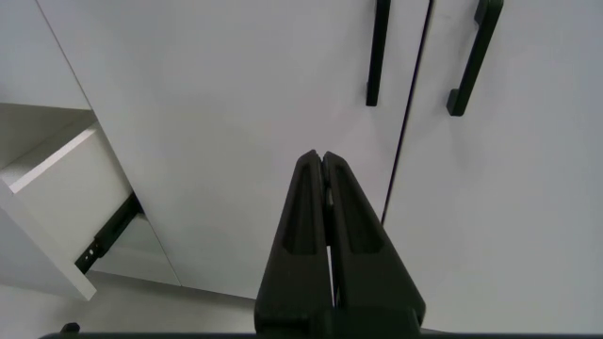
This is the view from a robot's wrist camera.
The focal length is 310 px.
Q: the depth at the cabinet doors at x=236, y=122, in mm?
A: 367 mm
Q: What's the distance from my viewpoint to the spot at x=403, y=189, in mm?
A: 394 mm
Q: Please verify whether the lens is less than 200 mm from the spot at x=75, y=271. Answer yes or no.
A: no
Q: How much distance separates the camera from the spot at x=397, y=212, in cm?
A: 42 cm
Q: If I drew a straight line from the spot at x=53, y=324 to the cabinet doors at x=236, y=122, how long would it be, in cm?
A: 72 cm
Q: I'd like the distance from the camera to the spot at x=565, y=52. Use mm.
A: 267 mm
